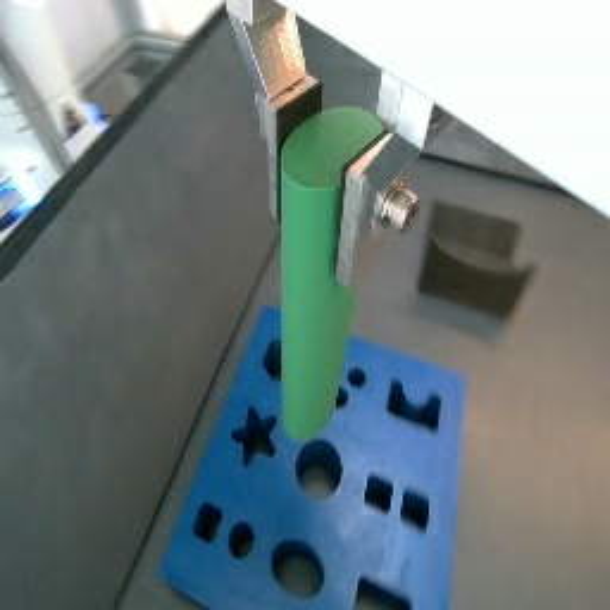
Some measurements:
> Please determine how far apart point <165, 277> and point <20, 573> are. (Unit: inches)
approximately 9.2 in
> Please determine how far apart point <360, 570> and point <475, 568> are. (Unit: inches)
approximately 4.9 in
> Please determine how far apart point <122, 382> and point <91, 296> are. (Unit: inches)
approximately 2.8 in
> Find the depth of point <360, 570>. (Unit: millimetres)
approximately 304 mm
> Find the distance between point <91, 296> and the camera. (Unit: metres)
approximately 0.364 m
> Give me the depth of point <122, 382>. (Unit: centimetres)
approximately 37.2 cm
